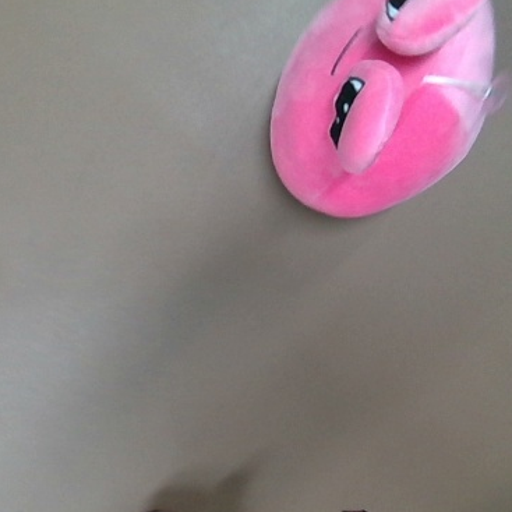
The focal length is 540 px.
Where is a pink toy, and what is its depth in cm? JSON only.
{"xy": [380, 106], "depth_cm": 30.4}
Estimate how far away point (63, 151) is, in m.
0.517
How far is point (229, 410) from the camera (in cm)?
61.3
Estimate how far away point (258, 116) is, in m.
0.489
